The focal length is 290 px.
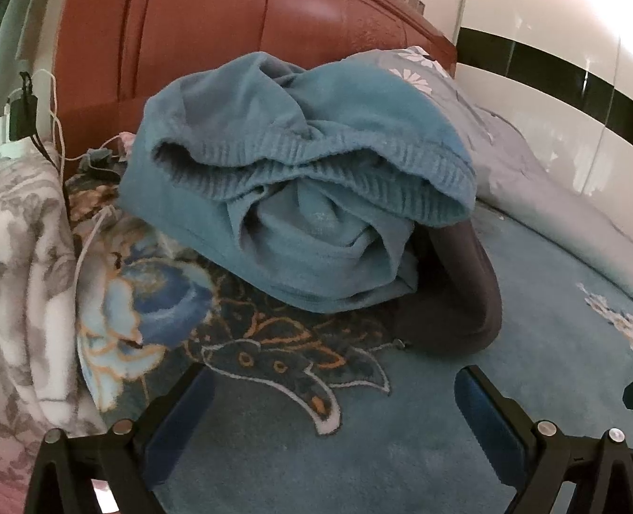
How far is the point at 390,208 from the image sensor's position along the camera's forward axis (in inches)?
5.65

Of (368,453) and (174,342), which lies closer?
(368,453)

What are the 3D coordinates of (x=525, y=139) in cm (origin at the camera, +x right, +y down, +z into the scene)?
(120.3, -72.2, 127.7)

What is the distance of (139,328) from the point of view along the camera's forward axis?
0.471 feet

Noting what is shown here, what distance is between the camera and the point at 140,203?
0.192 m

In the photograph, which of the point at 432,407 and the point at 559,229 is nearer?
the point at 432,407

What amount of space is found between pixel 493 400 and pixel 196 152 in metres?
0.164

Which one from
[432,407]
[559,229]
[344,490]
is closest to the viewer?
[344,490]

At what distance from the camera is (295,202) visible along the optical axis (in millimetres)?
150

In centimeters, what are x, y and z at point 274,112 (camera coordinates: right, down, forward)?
(-2.3, -7.8, 14.2)

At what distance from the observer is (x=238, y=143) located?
0.140 metres

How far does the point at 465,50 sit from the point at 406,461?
202.2 cm

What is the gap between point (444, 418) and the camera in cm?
12.9

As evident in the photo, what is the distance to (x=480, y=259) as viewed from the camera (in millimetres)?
168

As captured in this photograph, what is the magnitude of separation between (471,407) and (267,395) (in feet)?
0.304

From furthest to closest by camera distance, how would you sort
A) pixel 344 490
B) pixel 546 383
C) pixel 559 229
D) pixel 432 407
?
pixel 559 229 > pixel 546 383 > pixel 432 407 > pixel 344 490

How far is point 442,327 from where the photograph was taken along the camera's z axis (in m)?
0.165

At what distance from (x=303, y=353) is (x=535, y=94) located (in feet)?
6.224

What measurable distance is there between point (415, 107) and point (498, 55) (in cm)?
186.2

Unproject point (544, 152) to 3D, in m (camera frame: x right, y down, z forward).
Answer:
(1.310, -0.644, 1.231)

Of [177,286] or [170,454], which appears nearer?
[170,454]

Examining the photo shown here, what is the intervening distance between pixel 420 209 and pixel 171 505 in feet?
0.593

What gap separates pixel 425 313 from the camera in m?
0.171
